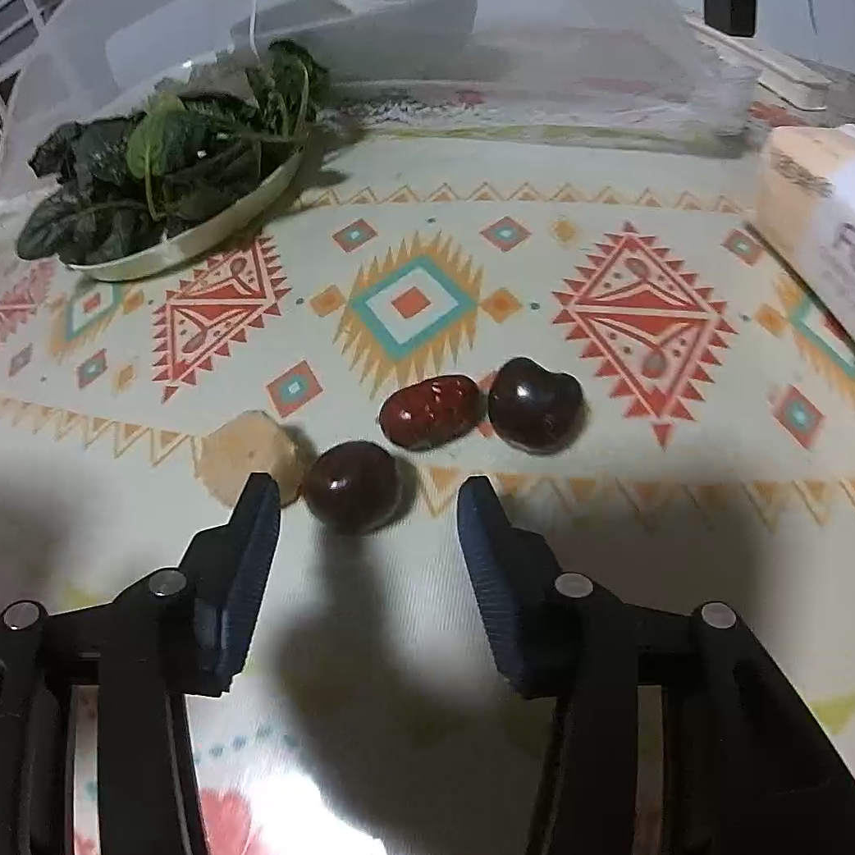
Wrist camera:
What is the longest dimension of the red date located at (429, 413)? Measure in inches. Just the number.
1.2

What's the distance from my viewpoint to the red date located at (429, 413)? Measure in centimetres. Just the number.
14.3

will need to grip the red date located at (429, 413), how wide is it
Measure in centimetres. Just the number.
1.9

